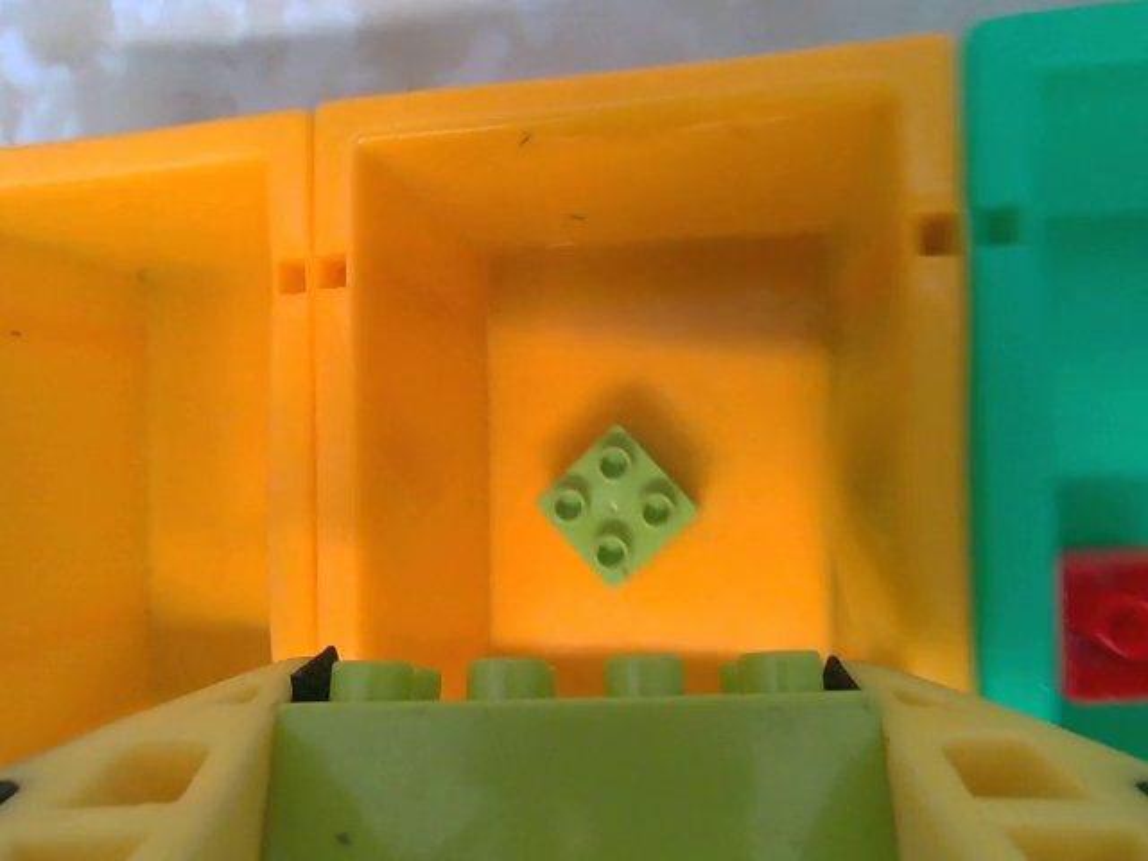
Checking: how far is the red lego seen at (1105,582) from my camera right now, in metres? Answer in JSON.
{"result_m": 0.161}

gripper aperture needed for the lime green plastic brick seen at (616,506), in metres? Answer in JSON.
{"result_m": 0.030}

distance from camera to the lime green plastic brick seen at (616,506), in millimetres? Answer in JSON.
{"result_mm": 185}

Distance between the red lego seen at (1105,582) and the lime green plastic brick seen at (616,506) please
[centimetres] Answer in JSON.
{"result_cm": 11.5}

